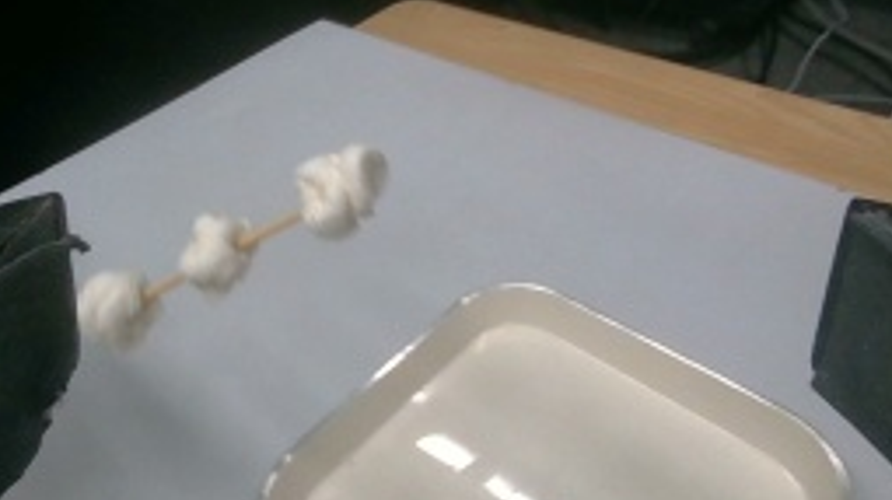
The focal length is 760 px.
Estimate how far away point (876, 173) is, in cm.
37.9
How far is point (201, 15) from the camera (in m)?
1.00
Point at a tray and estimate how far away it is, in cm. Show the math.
Pixel: (743, 435)
Endpoints: (299, 442), (823, 442)
Apparent size = 823 - 299 = 524 px
Physical size ≈ 17.4 cm
Depth = focal length * physical size / apparent size = 760 * 17.4 / 524 = 25.2 cm
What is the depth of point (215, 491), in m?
0.29
